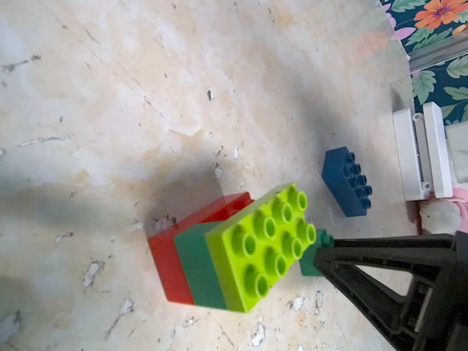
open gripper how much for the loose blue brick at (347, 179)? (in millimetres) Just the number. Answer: 33
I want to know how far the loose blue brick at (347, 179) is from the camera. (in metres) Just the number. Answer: 0.285
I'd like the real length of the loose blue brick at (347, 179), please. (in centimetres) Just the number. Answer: 7.3
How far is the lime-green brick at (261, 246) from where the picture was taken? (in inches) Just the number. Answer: 5.1
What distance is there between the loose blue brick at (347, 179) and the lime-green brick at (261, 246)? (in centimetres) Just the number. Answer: 19.8
